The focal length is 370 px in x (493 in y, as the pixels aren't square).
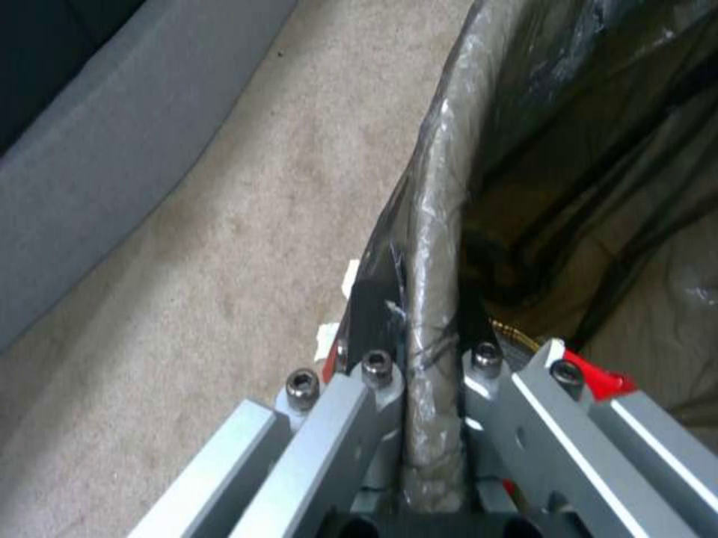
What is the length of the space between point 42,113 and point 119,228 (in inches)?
7.27

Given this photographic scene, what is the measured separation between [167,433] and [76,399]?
0.169 meters

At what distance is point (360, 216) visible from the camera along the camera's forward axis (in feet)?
1.873

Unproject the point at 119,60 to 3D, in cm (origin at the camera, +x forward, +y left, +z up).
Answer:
(48.7, 32.3, 22.0)

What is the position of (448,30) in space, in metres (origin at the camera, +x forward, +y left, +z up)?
(0.682, -0.168, 0.348)

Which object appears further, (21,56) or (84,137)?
(84,137)

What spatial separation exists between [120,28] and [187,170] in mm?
205

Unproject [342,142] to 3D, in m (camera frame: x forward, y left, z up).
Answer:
(0.631, 0.029, 0.174)

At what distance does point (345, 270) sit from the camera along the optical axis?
1.775 ft

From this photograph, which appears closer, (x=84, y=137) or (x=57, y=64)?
(x=57, y=64)

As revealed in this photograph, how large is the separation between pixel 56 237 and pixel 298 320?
367 mm

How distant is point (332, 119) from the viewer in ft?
2.145

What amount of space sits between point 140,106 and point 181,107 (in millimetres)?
72

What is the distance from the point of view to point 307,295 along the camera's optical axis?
1.769 feet

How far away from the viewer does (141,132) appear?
0.555 meters

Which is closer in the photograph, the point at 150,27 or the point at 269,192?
the point at 150,27

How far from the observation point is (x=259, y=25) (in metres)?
0.697

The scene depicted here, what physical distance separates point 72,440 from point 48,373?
0.106m

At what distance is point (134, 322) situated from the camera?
57.4 cm

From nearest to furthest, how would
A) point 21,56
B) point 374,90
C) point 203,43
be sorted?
point 21,56, point 203,43, point 374,90

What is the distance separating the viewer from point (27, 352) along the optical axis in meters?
0.587

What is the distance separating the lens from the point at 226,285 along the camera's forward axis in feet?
1.871

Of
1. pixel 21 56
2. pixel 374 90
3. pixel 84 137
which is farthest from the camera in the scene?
pixel 374 90
